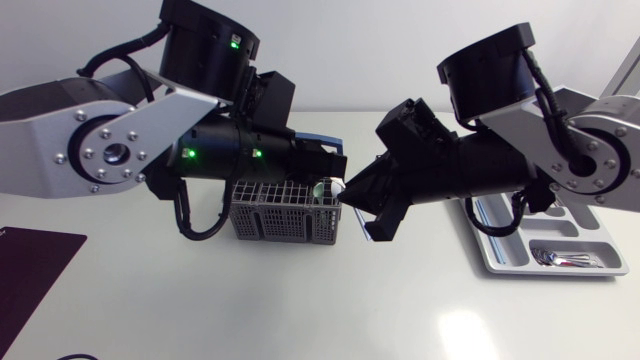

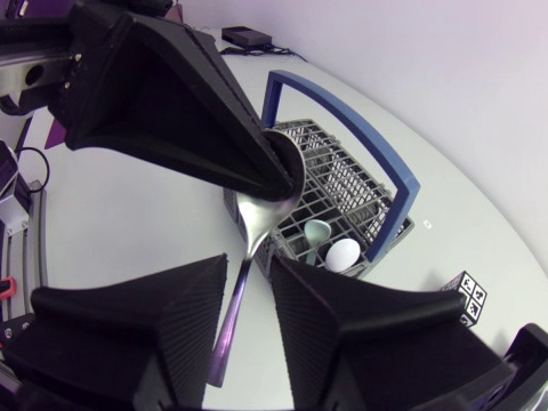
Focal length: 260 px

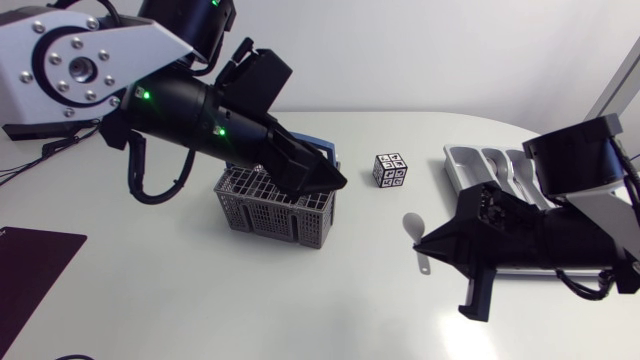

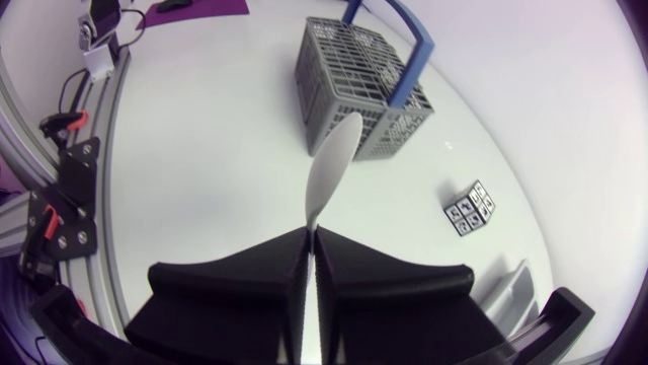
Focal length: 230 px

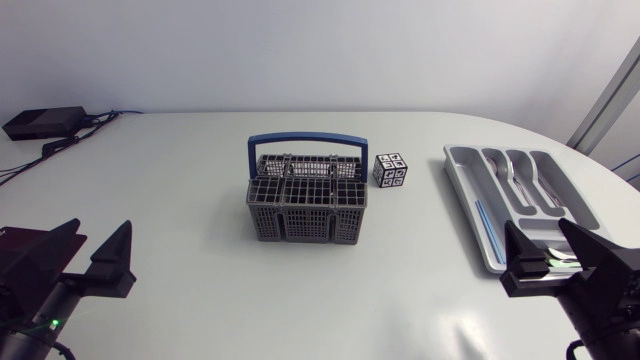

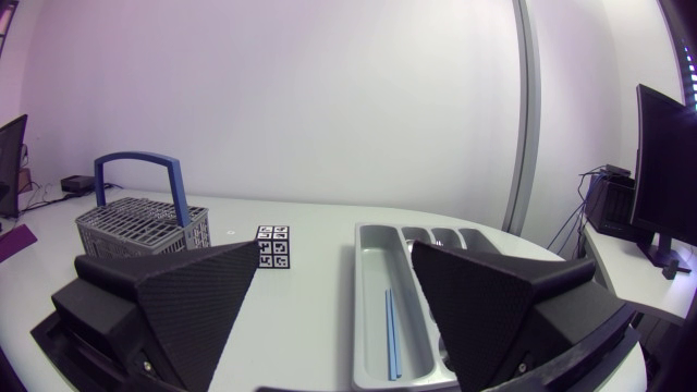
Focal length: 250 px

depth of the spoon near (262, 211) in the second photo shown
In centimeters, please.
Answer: Roughly 11.3 cm from the viewpoint.
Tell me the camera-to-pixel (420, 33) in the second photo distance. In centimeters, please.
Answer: Roughly 47.5 cm.
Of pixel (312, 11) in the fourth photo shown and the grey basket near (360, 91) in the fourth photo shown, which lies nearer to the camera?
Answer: The nearer one is the grey basket near (360, 91) in the fourth photo shown.
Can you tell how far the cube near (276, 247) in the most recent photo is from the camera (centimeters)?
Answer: Depth: 40.8 cm.
